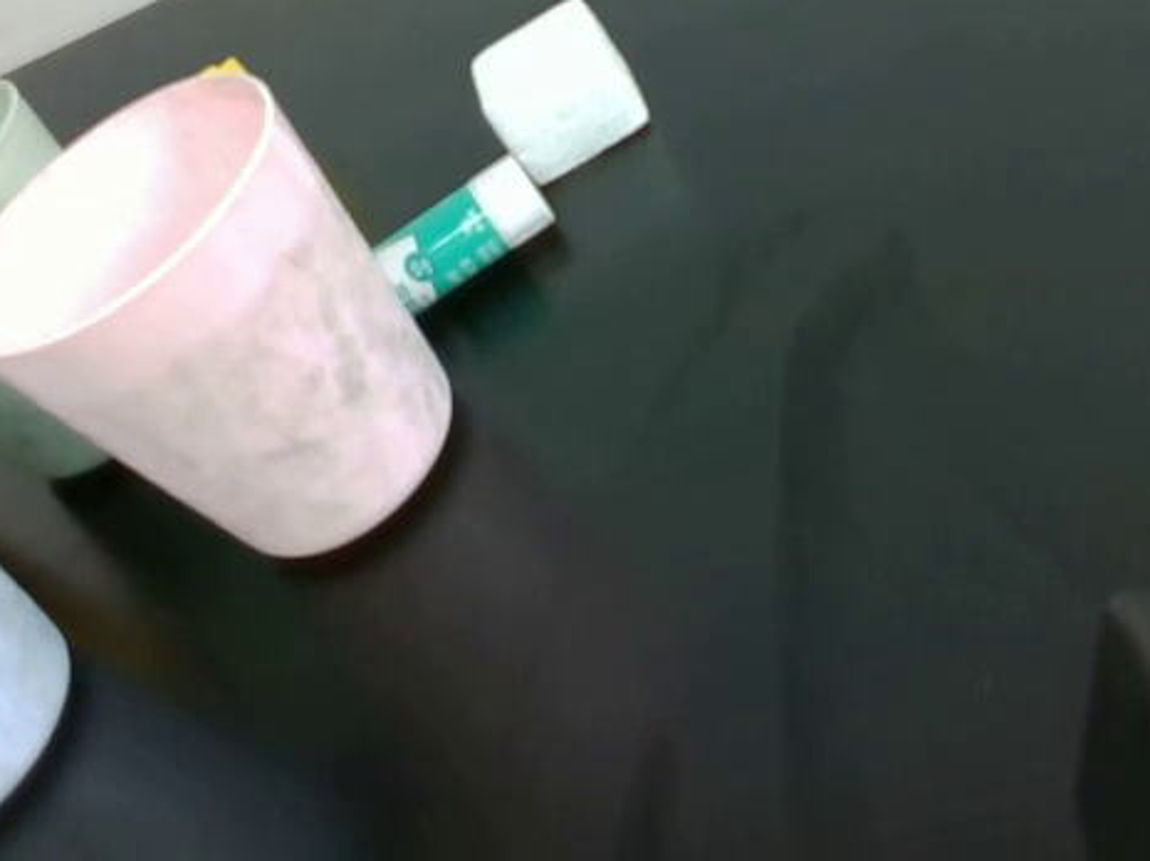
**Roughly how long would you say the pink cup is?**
96mm

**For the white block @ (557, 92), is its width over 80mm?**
nope

